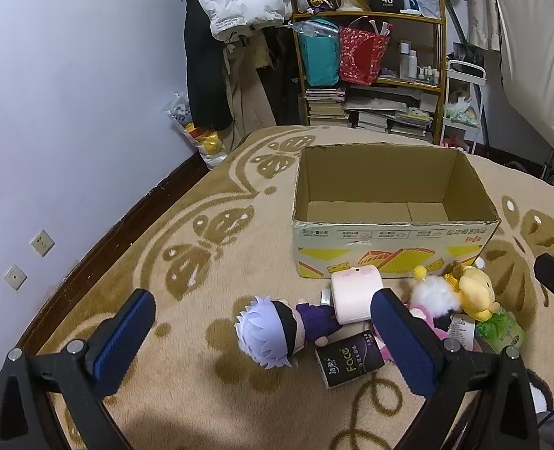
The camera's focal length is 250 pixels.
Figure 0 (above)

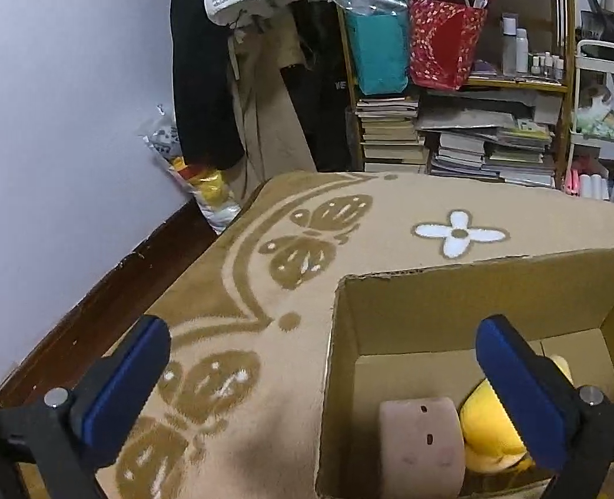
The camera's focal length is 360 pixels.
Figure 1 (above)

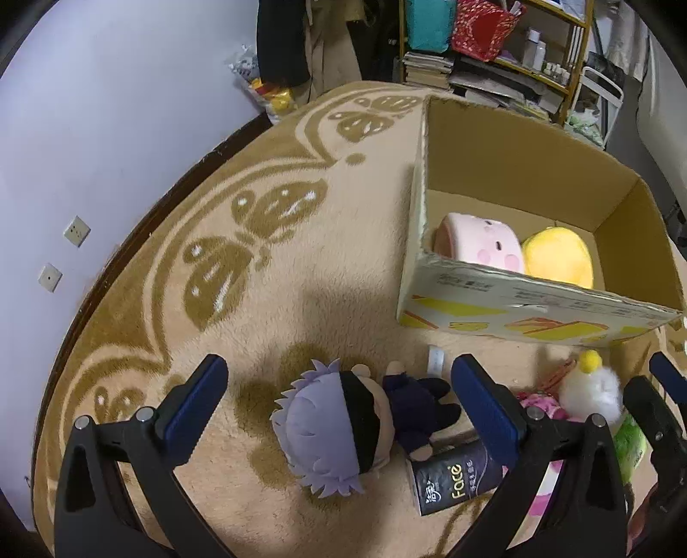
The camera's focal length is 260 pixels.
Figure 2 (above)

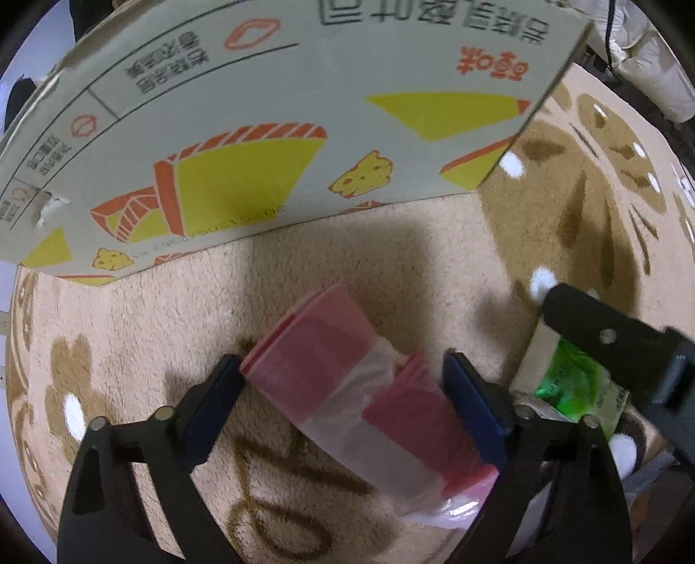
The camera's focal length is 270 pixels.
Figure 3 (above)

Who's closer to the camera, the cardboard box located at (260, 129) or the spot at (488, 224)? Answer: cardboard box located at (260, 129)
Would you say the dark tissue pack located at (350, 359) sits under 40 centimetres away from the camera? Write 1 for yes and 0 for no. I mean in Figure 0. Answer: 1
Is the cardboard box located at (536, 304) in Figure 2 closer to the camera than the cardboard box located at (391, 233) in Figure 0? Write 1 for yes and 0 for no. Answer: 1
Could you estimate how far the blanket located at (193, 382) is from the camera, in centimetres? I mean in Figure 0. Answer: 24.2
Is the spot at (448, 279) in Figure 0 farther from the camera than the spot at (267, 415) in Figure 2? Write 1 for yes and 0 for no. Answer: 1
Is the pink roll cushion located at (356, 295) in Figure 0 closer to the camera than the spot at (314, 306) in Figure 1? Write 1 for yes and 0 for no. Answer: 1
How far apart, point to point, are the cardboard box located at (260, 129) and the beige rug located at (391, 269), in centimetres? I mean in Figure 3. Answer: 7.9
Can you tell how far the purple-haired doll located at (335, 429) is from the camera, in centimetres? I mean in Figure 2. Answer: 12.3
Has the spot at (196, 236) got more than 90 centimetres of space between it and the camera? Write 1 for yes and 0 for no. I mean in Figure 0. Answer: 0
